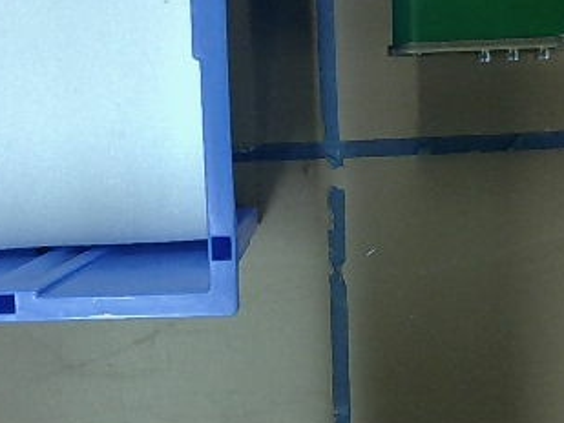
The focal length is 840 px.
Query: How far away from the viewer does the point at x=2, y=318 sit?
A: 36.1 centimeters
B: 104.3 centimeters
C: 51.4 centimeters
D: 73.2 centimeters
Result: A
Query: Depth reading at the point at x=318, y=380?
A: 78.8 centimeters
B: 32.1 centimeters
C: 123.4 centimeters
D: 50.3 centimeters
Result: D
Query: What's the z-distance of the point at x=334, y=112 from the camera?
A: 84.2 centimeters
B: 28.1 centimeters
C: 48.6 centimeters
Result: C
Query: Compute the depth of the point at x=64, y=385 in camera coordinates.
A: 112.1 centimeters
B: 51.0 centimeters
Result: B
